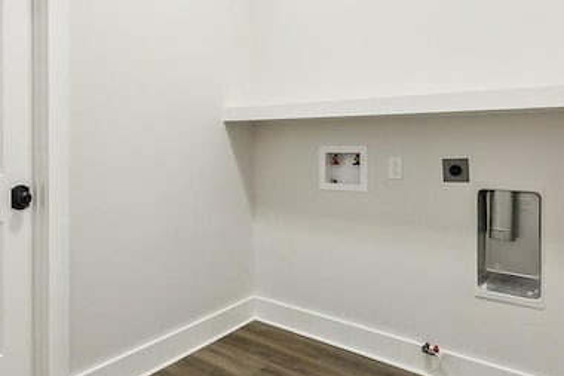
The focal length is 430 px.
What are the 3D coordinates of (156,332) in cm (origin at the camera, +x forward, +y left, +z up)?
(208, 60, -68)

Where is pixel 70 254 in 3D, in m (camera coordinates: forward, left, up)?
(1.68, 0.84, -0.26)

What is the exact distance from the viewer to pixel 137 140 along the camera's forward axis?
1.90m

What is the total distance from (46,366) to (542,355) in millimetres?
1934

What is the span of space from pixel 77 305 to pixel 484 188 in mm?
1763

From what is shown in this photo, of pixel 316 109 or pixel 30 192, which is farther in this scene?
pixel 316 109

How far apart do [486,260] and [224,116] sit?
145 cm

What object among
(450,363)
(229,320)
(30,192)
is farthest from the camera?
(229,320)

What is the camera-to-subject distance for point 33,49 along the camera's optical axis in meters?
1.55

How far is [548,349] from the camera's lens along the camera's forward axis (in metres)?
1.85

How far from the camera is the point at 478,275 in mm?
1973

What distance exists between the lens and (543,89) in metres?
1.54

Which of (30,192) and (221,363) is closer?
(30,192)

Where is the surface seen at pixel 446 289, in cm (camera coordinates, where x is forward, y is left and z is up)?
(204, -72, -44)

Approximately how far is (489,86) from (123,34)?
160 cm

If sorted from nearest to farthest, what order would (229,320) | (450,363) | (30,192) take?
1. (30,192)
2. (450,363)
3. (229,320)

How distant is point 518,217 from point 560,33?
0.76 m

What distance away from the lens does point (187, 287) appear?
224 cm

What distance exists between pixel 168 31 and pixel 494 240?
178 centimetres

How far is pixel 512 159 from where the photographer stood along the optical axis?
1853 mm

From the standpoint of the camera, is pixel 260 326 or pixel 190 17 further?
pixel 260 326

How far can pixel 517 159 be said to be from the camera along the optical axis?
1.84 m

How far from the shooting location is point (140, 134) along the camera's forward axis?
1.92m
